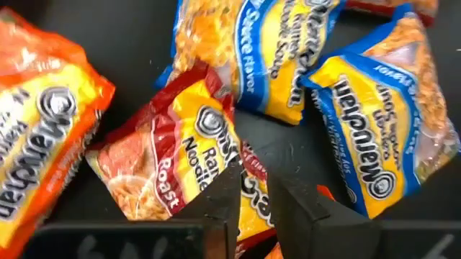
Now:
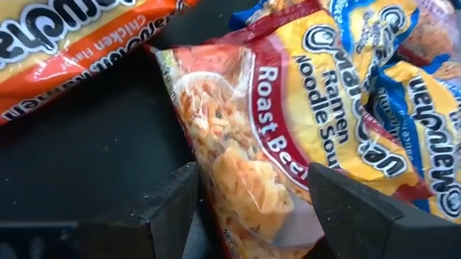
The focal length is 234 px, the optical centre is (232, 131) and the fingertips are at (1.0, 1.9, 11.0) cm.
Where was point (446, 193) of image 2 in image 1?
[373, 182]
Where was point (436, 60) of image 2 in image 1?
[397, 12]
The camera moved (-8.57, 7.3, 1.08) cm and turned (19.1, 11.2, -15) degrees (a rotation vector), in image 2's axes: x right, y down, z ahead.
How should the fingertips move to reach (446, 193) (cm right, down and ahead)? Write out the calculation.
Match in image 1: (373, 182)
Lens distortion: small
Without the rotation = (373, 182) rotated by (-19.1, -11.2, 15) degrees = (305, 297)
Parallax in x = 305 − 446 = -141 px
Pixels from centre = 305 − 232 = 73 px
Depth = (focal length × move right − pixels from centre × move ahead) / parallax = (234 × (-8.57) − 73 × 1.08) / (-141) = (-2005.38 − 78.84) / (-141) = -2084.22 / (-141) = 14.8 cm
Right of the camera ≈ 13.7 cm
Down from the camera ≈ 4.0 cm
Offset = (right, down, depth) − fingertips = (13.7, 4.0, 14.8) − (1.0, 1.9, 11.0) = (12.7, 2.1, 3.8) cm
If I closed now, would that point be between the fingertips? no
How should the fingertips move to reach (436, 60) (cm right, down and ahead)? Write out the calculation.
Match in image 1: (397, 12)
Lens distortion: small
Without the rotation = (397, 12) rotated by (-19.1, -11.2, 15) degrees = (339, 137)
Parallax in x = 339 − 436 = -97 px
Pixels from centre = 339 − 232 = 107 px
Depth = (focal length × move right − pixels from centre × move ahead) / parallax = (234 × (-8.57) − 107 × 1.08) / (-97) = (-2005.38 − 115.56) / (-97) = -2120.94 / (-97) = 21.9 cm
Right of the camera ≈ 19.4 cm
Down from the camera ≈ -6.8 cm
Offset = (right, down, depth) − fingertips = (19.4, -6.8, 21.9) − (1.0, 1.9, 11.0) = (18.4, -8.7, 10.9) cm
If I closed now, would that point be between the fingertips? no
